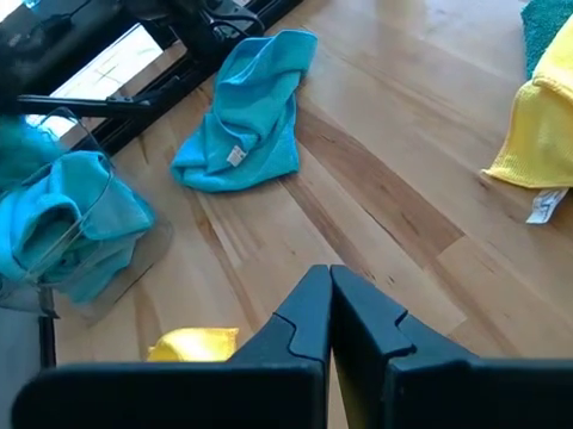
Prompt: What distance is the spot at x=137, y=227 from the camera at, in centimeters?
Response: 41.5 cm

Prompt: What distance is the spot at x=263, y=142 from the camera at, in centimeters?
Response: 44.5 cm

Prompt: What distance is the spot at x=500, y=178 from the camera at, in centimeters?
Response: 30.0 cm

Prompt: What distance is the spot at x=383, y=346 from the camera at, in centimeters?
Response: 6.2 cm

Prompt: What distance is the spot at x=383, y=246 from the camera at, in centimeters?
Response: 32.1 cm

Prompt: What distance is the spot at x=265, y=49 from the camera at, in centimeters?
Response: 46.0 cm

